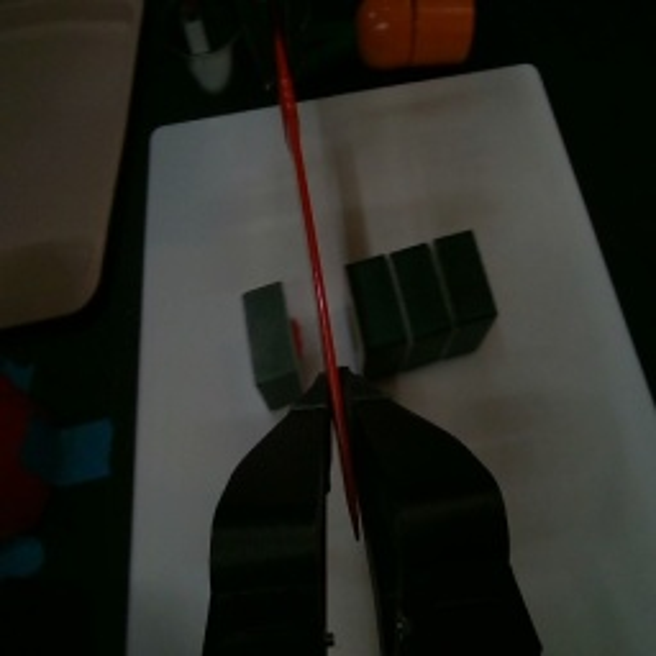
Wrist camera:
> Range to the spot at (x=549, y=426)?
0.220 metres
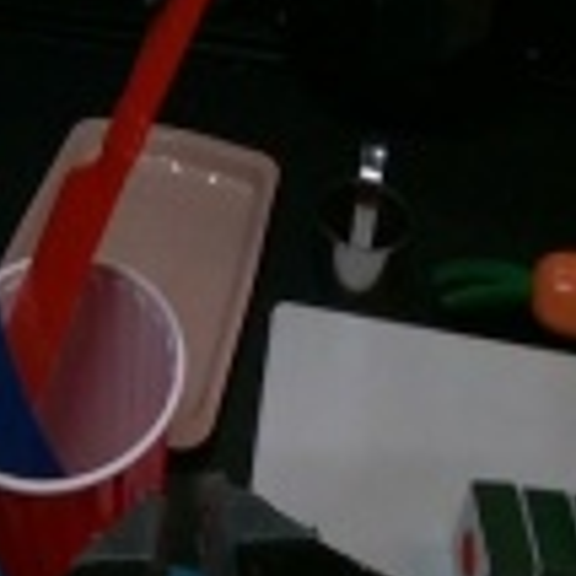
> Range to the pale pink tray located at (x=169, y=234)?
0.539 metres
